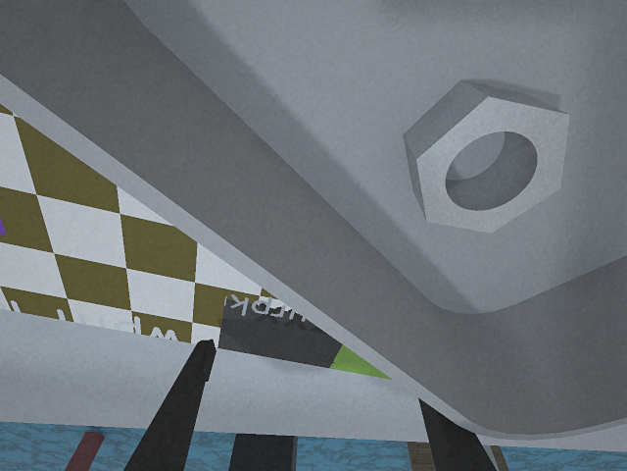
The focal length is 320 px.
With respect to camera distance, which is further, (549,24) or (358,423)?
(358,423)

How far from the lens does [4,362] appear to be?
17.3 centimetres

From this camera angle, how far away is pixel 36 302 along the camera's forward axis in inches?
5.58

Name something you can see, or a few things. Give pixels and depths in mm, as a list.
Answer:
- nut (508, 174): 85 mm

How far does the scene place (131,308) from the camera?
142mm

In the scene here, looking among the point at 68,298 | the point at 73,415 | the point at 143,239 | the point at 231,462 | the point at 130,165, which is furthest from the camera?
the point at 231,462

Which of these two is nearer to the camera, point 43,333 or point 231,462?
point 43,333

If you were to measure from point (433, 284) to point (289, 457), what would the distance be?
3.804ft

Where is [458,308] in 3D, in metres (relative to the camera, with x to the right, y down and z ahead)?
(0.059, 0.030, 0.131)

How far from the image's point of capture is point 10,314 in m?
0.15

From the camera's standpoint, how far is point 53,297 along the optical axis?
0.457 ft

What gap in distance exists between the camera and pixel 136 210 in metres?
0.11

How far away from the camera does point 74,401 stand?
198mm

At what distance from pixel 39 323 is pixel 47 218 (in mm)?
70

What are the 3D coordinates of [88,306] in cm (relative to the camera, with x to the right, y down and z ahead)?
(-10.0, 3.2, 14.2)

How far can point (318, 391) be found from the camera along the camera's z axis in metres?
0.18

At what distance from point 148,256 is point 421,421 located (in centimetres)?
18.6

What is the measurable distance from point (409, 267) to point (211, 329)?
95 mm
